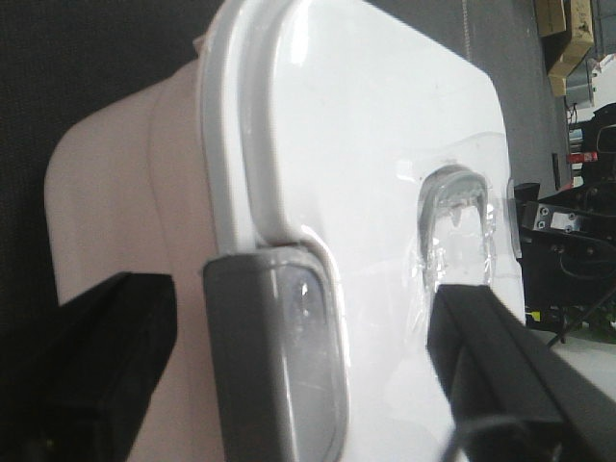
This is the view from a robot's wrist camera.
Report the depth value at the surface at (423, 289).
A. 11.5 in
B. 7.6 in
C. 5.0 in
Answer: B. 7.6 in
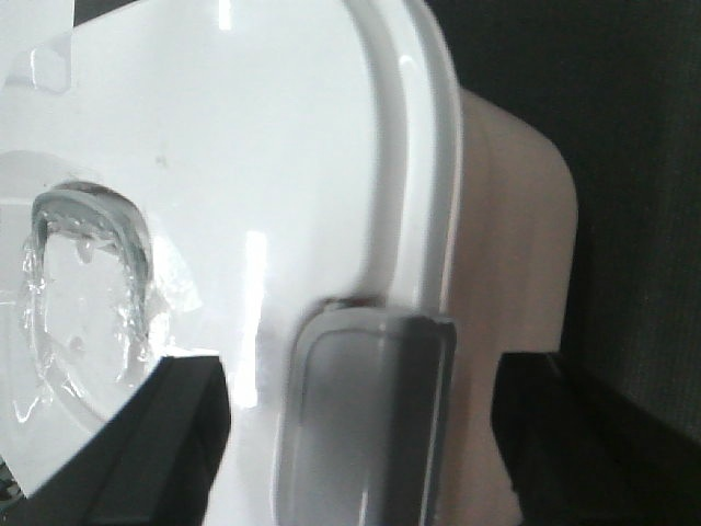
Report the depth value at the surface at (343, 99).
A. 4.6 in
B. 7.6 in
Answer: A. 4.6 in
